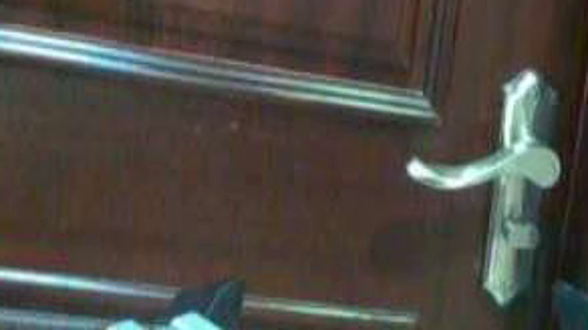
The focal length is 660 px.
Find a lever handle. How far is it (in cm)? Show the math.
Pixel: (530, 161)
Endpoints: (407, 168), (558, 165)
Size in the image = sqrt((558 - 407)**2 + (168 - 165)**2) = 151 px
Actual size ~ 11.4 cm
Depth = focal length * actual size / size in the image = 660 * 11.4 / 151 = 49.8 cm
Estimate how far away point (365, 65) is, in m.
0.507
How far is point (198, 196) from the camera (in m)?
0.499
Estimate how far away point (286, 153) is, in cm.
50.4
